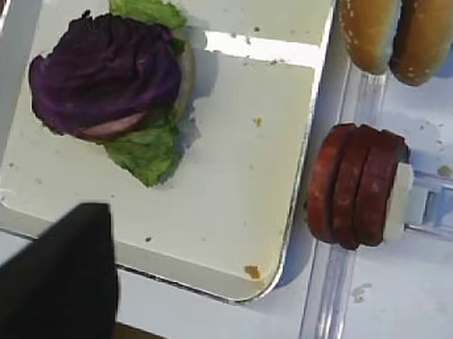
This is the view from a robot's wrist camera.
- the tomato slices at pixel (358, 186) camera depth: 324 mm
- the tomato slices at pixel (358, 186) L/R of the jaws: right
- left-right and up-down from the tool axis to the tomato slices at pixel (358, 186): 36 mm to the right, 97 mm down
